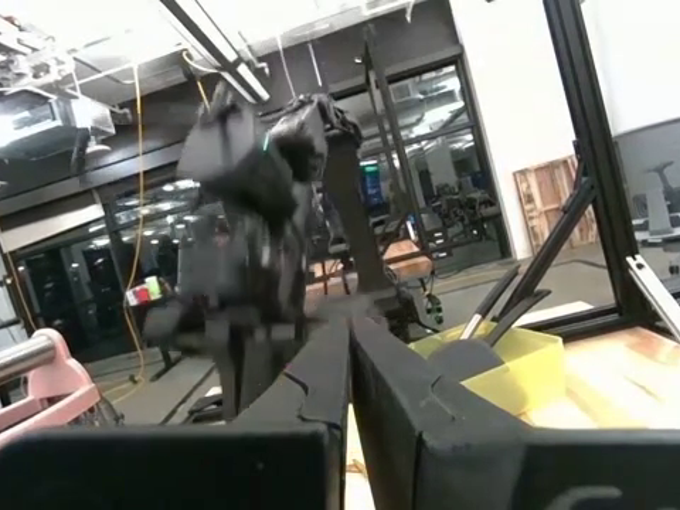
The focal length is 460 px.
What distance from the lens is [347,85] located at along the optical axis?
4.314m

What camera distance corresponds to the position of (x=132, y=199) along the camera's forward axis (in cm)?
458.4

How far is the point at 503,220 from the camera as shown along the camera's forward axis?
4.457 m

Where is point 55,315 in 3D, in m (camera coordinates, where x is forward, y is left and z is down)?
(4.593, 2.985, 0.633)

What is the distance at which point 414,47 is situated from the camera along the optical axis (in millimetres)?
4368

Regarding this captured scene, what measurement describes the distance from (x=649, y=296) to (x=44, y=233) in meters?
5.246

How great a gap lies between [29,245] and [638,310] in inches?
209.72

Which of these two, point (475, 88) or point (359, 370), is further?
point (475, 88)

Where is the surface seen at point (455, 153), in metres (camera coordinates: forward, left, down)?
(4.479, -1.094, -0.968)

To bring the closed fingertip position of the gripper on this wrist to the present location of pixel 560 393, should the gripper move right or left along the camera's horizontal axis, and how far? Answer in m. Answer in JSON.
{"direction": "right", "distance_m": 0.268}

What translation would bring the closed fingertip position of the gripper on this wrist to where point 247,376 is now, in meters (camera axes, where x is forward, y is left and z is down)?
(0.200, 0.067, 0.063)

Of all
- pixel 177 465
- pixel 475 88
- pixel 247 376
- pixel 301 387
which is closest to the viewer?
pixel 177 465

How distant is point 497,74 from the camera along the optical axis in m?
4.227

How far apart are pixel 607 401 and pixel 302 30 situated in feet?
14.511

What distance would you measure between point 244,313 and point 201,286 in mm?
34

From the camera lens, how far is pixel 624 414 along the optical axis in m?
0.509

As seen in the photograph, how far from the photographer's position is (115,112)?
14.820ft

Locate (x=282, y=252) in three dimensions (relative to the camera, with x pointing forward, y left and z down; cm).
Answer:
(33.3, 4.2, -0.1)

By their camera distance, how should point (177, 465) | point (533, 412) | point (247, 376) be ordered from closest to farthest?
point (177, 465), point (247, 376), point (533, 412)

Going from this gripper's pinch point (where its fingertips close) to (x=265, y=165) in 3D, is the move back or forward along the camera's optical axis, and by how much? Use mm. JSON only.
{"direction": "forward", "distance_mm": 206}

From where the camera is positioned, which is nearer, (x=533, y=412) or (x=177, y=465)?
(x=177, y=465)

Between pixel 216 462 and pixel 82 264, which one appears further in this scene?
pixel 82 264

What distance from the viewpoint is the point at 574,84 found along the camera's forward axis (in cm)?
68.7

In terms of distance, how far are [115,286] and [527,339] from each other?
15.564 feet

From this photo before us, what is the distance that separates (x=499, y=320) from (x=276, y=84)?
4.247 metres

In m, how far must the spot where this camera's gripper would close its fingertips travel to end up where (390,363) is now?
0.032

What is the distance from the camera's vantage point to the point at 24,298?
4.480 meters
